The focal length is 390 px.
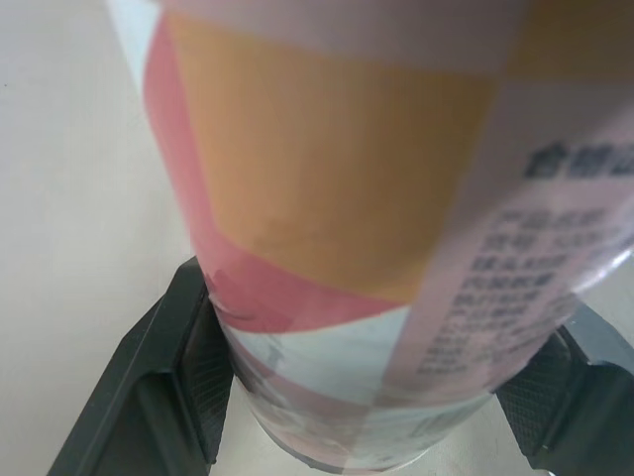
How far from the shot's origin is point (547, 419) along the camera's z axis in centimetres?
6.4

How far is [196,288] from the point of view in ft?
0.221

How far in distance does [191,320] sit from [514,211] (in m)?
0.049

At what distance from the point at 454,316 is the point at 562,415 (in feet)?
0.094

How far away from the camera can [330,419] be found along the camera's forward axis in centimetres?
6.1

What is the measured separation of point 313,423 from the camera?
0.063 m

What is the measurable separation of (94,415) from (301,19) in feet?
0.190

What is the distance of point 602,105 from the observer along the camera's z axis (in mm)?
37

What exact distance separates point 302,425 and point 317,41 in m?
0.058

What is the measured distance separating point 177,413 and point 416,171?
52 mm

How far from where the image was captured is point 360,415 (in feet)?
0.195

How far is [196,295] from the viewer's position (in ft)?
0.217

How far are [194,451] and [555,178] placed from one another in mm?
67

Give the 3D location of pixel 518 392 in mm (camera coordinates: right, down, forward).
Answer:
(36, 28, 69)

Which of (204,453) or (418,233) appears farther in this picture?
(204,453)

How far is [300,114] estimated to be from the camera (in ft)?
0.129

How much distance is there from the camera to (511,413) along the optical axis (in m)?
0.072

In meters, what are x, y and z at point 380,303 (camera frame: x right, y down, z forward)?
(0.008, 0.009, 0.051)

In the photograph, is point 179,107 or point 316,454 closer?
point 179,107

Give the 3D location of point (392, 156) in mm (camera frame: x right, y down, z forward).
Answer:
(7, -8, 39)

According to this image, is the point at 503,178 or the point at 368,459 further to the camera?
the point at 368,459
